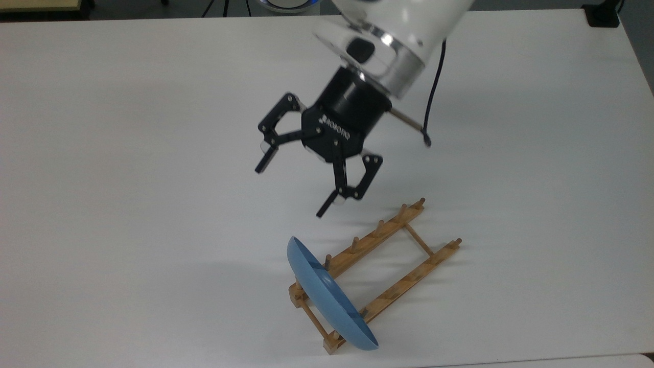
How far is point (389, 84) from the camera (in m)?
0.50
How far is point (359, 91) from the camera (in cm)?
49.8
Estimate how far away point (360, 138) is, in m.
0.53
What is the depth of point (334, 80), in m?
0.51
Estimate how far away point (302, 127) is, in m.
0.53
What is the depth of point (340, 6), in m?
0.56
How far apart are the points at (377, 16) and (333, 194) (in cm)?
20.4
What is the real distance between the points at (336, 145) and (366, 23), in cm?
13.9
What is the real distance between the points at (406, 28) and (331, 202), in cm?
21.0
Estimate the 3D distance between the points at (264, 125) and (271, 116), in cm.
1.3
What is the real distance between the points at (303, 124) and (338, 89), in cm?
6.2
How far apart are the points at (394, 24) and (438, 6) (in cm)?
4.9
